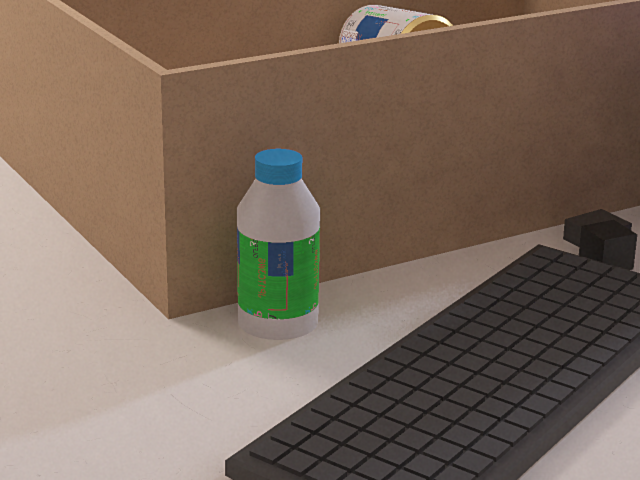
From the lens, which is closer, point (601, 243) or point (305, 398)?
point (305, 398)

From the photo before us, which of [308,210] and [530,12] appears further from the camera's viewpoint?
[530,12]

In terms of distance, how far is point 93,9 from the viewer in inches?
50.64

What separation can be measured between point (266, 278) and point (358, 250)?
4.74 inches

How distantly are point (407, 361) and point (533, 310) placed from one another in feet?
0.37

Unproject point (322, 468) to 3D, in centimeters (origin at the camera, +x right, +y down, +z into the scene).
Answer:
(0.1, 12.2, 77.9)

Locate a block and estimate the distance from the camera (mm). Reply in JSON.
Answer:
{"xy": [609, 243], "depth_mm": 1031}

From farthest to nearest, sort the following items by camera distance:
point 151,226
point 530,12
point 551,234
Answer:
point 530,12 → point 551,234 → point 151,226

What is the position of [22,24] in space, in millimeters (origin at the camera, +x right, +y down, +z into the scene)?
(-228, -165, 1115)

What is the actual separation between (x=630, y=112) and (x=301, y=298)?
1.101 feet

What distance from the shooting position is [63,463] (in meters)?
0.81

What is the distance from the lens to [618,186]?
1140 mm

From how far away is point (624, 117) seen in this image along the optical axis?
111.5 centimetres

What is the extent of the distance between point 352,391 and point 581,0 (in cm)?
72.2

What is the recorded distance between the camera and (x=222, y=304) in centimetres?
98.7

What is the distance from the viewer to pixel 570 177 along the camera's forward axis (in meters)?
1.11

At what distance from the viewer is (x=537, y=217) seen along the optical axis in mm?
1107

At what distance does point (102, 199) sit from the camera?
3.398 ft
